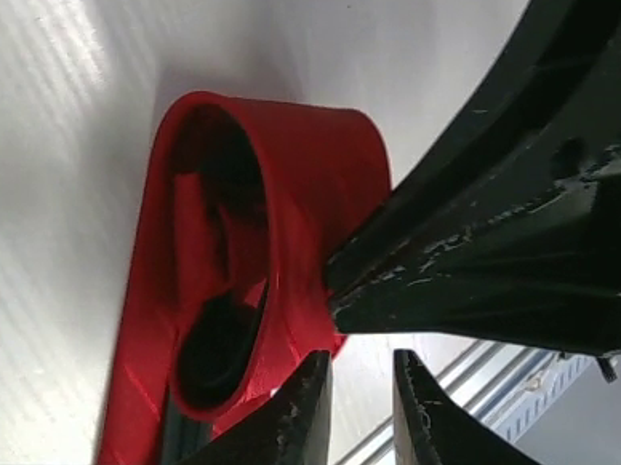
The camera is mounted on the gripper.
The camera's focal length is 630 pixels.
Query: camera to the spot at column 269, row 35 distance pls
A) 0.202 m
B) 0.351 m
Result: A)
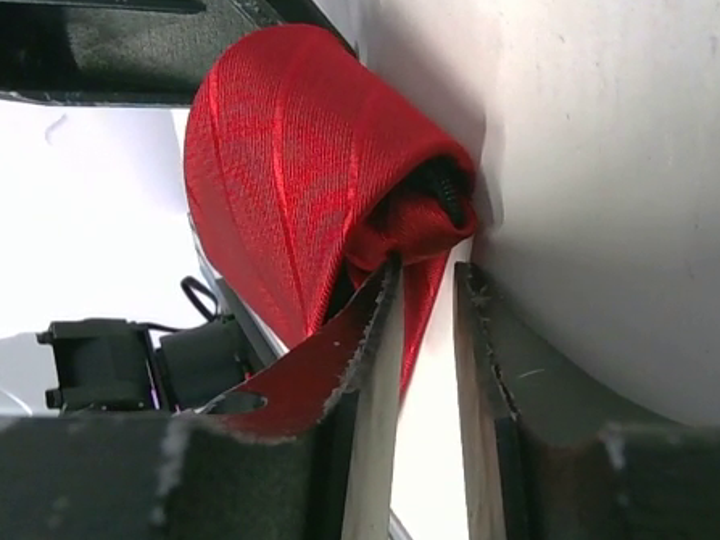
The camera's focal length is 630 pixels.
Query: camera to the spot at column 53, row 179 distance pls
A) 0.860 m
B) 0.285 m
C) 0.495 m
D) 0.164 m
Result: A)
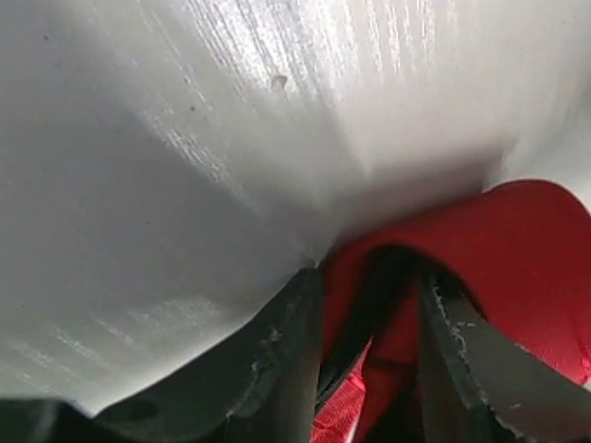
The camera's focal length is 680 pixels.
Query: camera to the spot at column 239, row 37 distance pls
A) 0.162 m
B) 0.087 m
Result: B)
